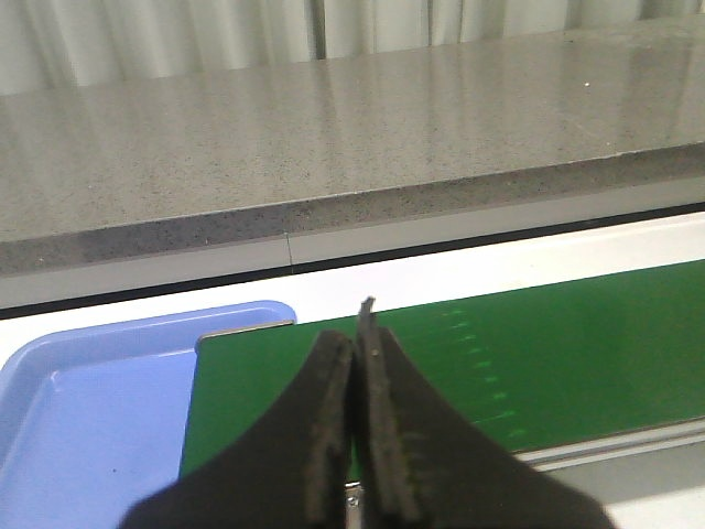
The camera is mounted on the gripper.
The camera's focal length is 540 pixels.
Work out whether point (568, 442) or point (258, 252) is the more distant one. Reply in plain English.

Seen from the camera, of point (568, 442) and point (258, 252) the further one is point (258, 252).

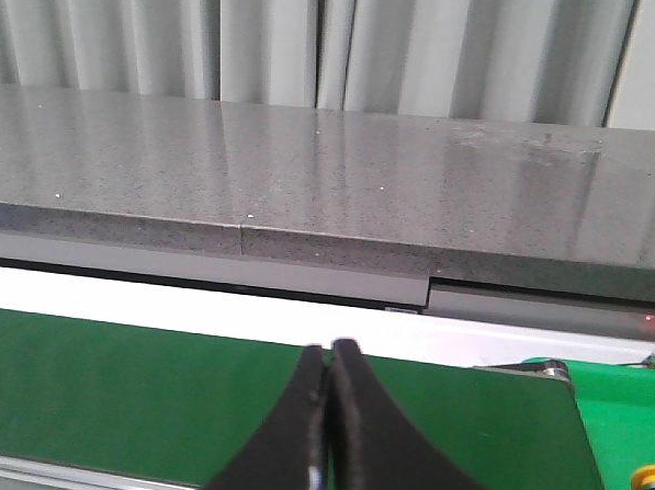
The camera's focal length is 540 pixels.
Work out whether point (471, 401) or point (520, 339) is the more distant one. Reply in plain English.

Seen from the camera, of point (471, 401) and point (520, 339) the further one is point (520, 339).

